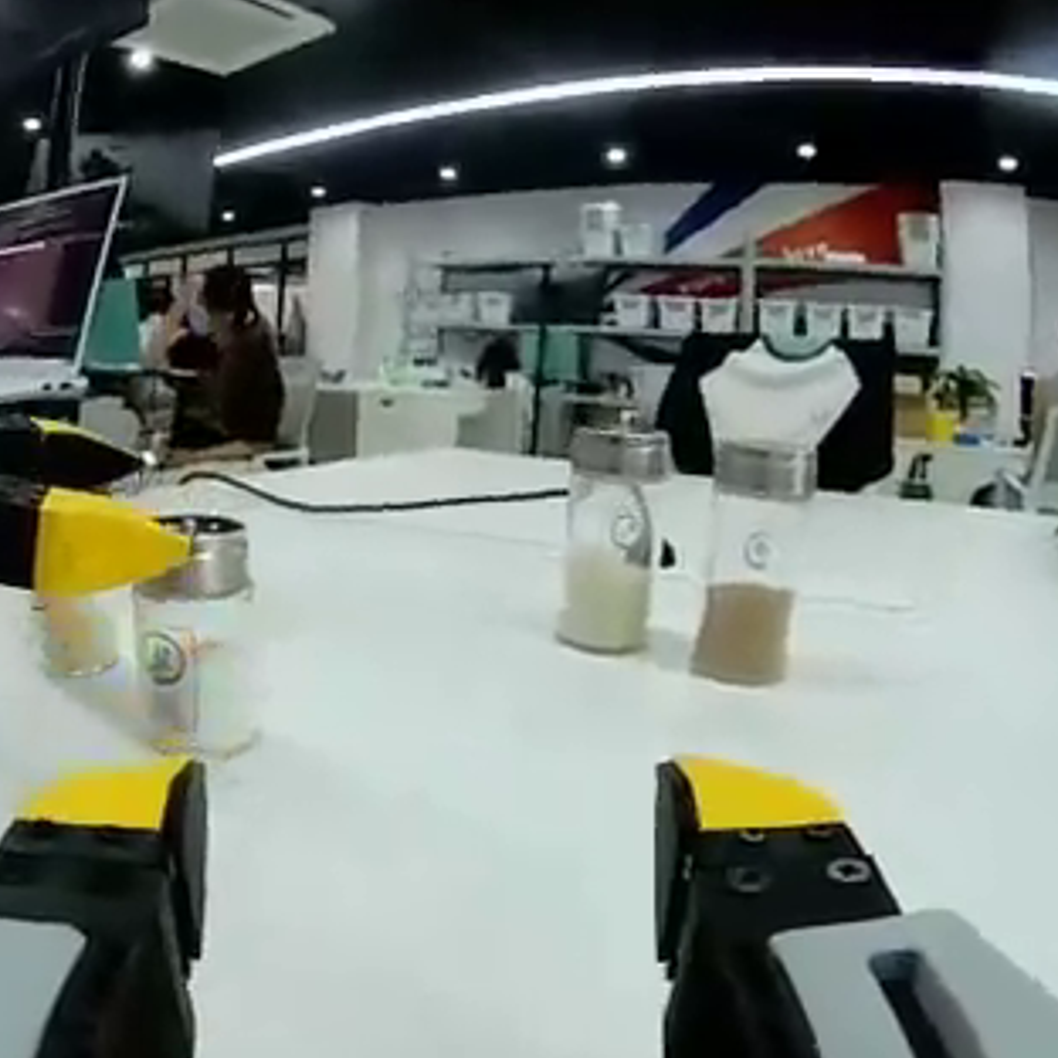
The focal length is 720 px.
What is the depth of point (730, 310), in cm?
480.9
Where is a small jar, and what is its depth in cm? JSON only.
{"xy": [764, 479], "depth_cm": 32.3}
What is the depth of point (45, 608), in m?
0.299
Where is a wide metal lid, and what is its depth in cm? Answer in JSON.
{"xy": [635, 456], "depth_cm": 36.4}
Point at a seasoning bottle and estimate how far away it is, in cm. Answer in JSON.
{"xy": [191, 608], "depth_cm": 24.0}
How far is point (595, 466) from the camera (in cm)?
37.4
